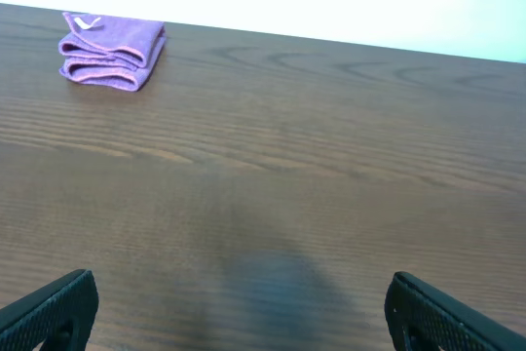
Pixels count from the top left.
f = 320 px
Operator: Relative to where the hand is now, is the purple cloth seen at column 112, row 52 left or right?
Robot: Left.
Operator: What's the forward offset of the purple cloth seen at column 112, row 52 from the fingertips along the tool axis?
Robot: 334 mm.
